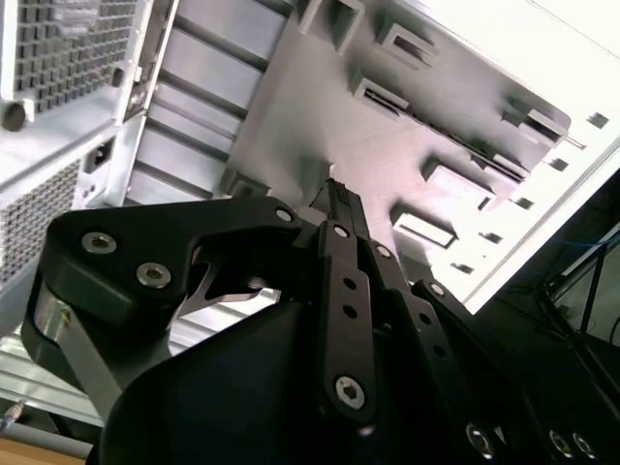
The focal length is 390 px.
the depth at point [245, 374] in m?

0.069

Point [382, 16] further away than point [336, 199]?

yes

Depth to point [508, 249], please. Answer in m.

0.351

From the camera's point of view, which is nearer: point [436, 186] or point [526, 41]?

point [526, 41]

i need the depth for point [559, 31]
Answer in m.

0.256

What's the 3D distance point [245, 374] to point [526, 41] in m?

0.293

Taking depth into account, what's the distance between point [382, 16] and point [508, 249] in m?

0.231

